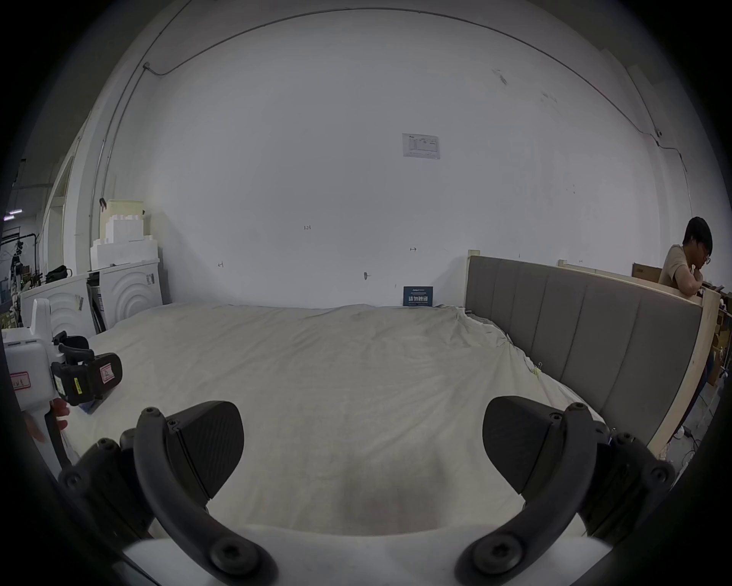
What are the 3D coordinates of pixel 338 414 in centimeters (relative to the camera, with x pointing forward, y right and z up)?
(41.3, -5.9, -25.5)

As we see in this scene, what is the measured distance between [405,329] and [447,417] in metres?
0.48

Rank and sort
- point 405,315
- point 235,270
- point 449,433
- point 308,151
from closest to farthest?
point 449,433 → point 405,315 → point 308,151 → point 235,270

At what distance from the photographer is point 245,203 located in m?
1.16

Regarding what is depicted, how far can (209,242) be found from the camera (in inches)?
47.53

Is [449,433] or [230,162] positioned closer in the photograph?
[449,433]

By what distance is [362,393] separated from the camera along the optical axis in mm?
481

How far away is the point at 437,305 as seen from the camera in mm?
1252

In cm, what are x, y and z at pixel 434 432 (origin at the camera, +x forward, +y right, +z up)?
(35.1, 13.2, -26.7)

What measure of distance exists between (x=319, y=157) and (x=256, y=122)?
1.910ft

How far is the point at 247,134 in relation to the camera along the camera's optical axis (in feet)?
3.43

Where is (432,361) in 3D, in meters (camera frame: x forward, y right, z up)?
(0.604, 0.196, -0.200)

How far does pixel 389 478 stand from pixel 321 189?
4.207 ft

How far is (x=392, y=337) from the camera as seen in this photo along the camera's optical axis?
789 mm

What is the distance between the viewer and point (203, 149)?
105.4 centimetres

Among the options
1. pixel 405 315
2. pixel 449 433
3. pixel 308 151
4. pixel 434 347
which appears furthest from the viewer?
pixel 308 151

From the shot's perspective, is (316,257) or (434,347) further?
(316,257)

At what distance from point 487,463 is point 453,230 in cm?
116.5

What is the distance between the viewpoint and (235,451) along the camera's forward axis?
0.209 feet

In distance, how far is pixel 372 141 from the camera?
106.9 centimetres

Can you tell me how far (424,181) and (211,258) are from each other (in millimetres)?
1456

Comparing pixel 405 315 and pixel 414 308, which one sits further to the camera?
pixel 414 308

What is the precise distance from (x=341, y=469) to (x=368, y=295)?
101.8 centimetres
